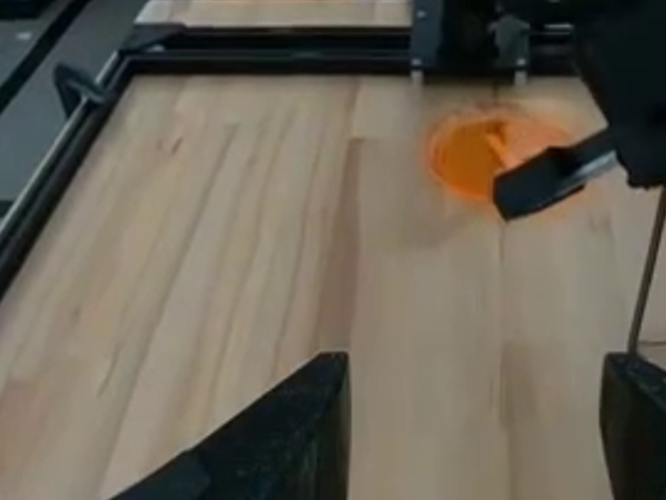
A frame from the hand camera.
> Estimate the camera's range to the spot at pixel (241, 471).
2.8 inches.
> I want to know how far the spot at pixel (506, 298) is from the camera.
23.5 inches.
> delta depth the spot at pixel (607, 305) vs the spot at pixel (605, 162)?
9.2 inches.
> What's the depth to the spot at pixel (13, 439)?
21.5 inches.
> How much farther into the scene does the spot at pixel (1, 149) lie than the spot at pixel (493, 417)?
73.2 inches.
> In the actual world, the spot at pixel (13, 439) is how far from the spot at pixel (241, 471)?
20.7 inches.
